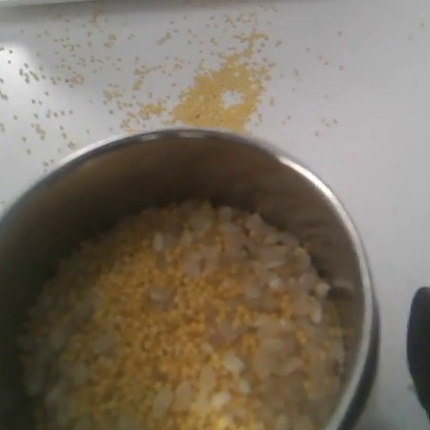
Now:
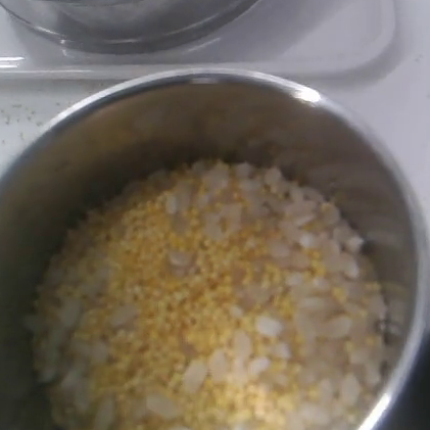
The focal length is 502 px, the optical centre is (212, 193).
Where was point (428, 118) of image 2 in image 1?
[402, 2]
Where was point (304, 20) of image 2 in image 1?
out of view
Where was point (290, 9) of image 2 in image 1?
out of view
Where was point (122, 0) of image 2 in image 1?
out of view
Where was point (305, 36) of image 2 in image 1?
out of view
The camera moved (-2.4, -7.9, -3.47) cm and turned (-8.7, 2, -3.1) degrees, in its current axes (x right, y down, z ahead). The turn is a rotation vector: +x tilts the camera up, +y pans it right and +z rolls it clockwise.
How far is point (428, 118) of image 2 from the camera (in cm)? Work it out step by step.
Match in image 1: (402, 2)
Lens distortion: small
Without the rotation = (402, 2) rotated by (8.7, -2, 3.1) degrees = (408, -77)
Shift in y = -77 - 118 = -195 px
Pixels from centre = -77 - 193 = -270 px
Depth = (focal length * move down - pixels from centre * move ahead) / shift = (502 * (-7.9) - (-270) * (-3.47)) / (-195) = (-3965.8 - 936.9) / (-195) = -4902.7 / (-195) = 25.1 cm
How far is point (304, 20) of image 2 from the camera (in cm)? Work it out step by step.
Match in image 1: out of view, so can't triangulate
Estimated depth: about 28.7 cm
